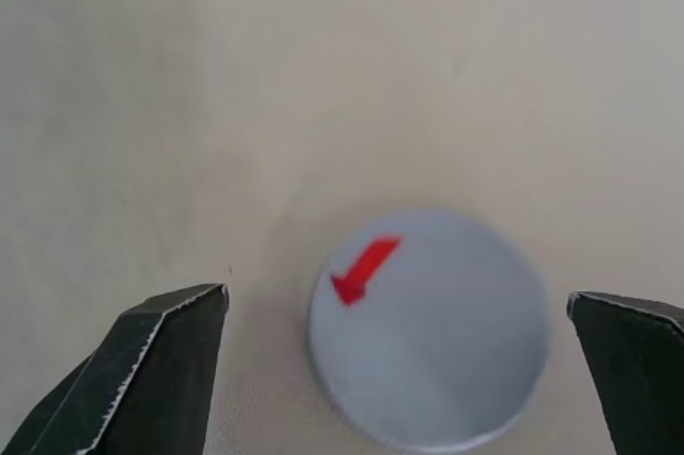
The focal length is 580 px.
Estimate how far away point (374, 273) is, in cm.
12.0
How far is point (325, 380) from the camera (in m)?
0.113
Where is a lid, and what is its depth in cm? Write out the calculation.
Pixel: (431, 329)
Edges: (428, 210), (428, 452)
Size in pixels = 452 − 210 = 242 px
Actual size ≈ 5.0 cm
Depth = focal length × actual size ÷ size in pixels = 580 × 5.0 ÷ 242 = 12.0 cm
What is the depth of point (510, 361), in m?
0.115
